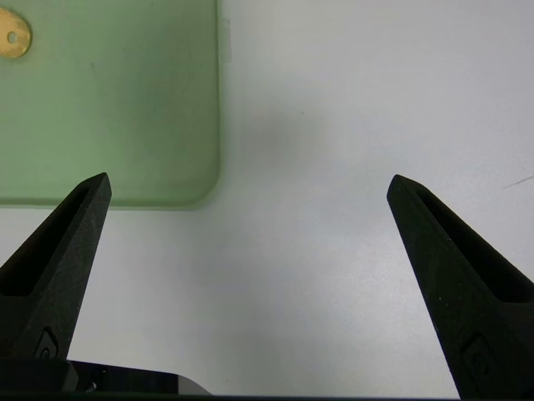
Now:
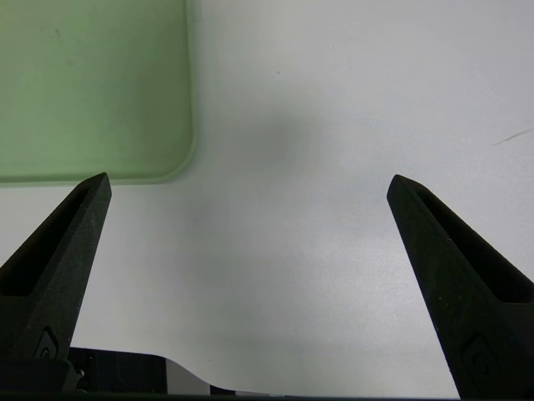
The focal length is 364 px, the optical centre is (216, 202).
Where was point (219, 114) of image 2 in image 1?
[239, 149]
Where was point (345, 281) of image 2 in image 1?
[353, 310]
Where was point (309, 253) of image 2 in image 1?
[319, 282]
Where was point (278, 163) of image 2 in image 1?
[293, 197]
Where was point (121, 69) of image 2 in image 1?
[149, 103]
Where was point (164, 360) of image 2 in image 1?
[176, 378]
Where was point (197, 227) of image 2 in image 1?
[214, 253]
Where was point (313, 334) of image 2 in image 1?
[321, 359]
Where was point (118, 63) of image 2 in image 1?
[147, 97]
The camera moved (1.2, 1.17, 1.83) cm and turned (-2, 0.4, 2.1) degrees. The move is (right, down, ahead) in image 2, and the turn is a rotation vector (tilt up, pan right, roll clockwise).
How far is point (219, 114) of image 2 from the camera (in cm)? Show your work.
Match in image 1: (239, 149)
Lens distortion: small
With the camera's turn undone = (239, 149) rotated by (2, -0.4, -2.1) degrees = (234, 135)
Parallax in y = 135 - 114 = 21 px
Pixels from centre = 135 - 202 = -67 px
Depth = (focal length * move down - pixels from centre * move ahead) / parallax = (364 * 1.17 - (-67) * 1.83) / 21 = (425.88 - (-122.61)) / 21 = 548.49 / 21 = 26.1 cm
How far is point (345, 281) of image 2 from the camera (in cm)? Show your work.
Match in image 1: (353, 310)
Lens distortion: small
With the camera's turn undone = (353, 310) rotated by (2, -0.4, -2.1) degrees = (352, 291)
Parallax in y = 291 - 281 = 10 px
Pixels from centre = 291 - 202 = 89 px
Depth = (focal length * move down - pixels from centre * move ahead) / parallax = (364 * 1.17 - 89 * 1.83) / 10 = (425.88 - 162.87) / 10 = 263.01 / 10 = 26.3 cm
